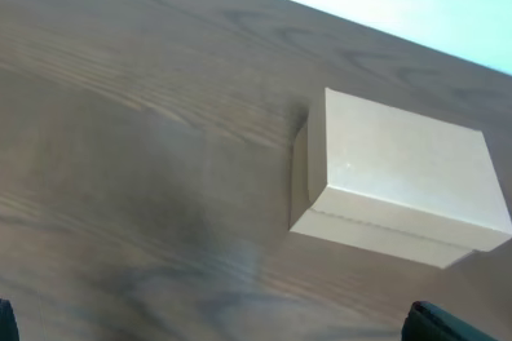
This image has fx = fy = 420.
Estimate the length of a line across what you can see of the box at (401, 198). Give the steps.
Actual size: about 15.8 cm
Opposite edges: (388, 253), (422, 117)
Apparent size = sqrt((422 - 388)^2 + (253 - 117)^2) = 140 px
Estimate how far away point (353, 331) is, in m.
0.42
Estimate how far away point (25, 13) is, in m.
0.58
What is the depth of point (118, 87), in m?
0.54
